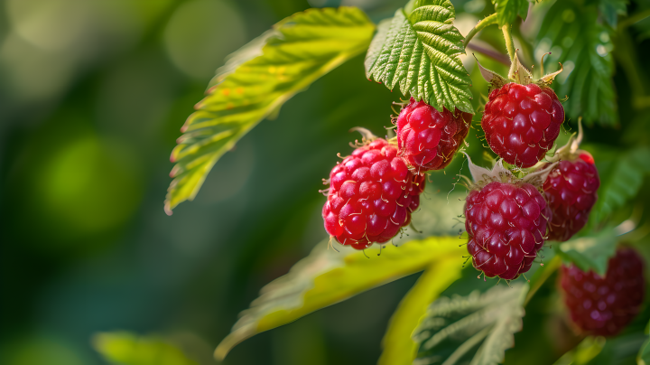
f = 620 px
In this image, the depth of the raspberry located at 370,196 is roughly 4.7 in.
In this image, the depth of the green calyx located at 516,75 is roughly 4.5 in.
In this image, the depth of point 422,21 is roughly 4.4 in.
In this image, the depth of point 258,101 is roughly 5.7 in.
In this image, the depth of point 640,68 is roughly 6.1 in.
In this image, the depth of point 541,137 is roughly 4.2 in.
